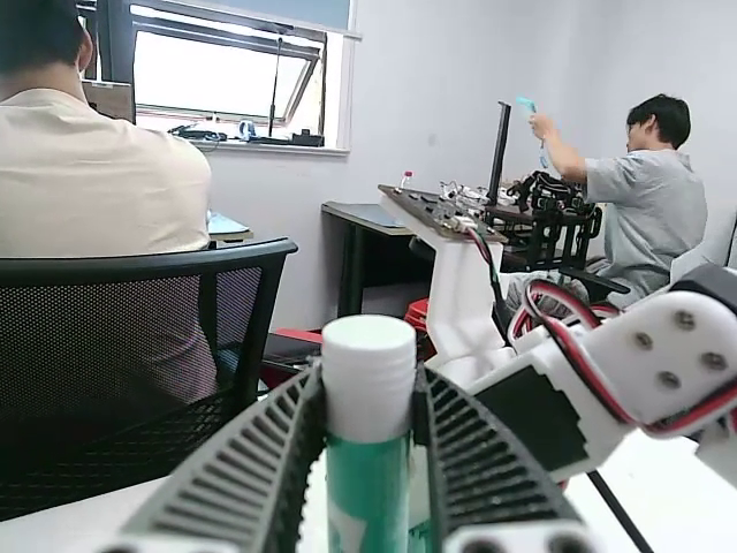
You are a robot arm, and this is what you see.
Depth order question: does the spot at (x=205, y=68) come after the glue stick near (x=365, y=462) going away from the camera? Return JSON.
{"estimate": true}

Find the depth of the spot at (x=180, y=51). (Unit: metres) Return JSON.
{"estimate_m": 2.078}

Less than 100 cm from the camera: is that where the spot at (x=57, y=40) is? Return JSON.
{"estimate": true}

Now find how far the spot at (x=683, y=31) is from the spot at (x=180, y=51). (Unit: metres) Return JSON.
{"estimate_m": 2.292}

